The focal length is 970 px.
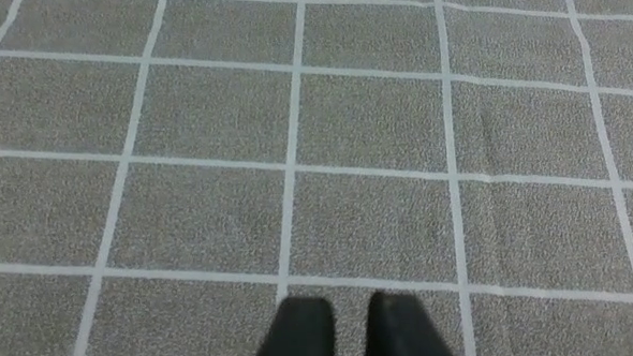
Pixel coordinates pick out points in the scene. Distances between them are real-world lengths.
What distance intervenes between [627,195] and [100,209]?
153 millimetres

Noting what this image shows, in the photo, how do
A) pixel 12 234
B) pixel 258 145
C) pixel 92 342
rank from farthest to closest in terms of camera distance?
1. pixel 258 145
2. pixel 12 234
3. pixel 92 342

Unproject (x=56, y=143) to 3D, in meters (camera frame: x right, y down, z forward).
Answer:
(-0.078, -0.011, 0.290)

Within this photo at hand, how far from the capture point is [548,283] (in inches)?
10.47

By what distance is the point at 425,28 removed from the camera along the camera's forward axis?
0.334m

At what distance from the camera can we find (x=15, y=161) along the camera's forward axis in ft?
0.934

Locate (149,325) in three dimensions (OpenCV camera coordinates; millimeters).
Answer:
(-43, 38, 251)

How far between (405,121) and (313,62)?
3.9 centimetres

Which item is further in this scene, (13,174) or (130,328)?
(13,174)

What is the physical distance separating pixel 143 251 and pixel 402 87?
10.2cm

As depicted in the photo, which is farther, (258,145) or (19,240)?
(258,145)

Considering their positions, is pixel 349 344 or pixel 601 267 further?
pixel 601 267

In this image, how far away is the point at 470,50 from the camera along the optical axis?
1.072 feet

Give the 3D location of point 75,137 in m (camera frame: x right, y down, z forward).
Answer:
(-0.073, -0.012, 0.292)

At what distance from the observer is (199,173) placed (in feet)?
0.936

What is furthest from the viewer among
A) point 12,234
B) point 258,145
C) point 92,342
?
point 258,145

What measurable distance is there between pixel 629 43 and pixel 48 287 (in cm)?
20.9

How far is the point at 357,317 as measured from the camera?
0.256 m

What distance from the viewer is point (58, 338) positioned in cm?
24.7

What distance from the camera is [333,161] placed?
0.956ft

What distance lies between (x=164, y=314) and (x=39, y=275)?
36mm

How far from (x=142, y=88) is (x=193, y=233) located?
6.1 centimetres

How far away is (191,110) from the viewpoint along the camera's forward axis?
0.302m
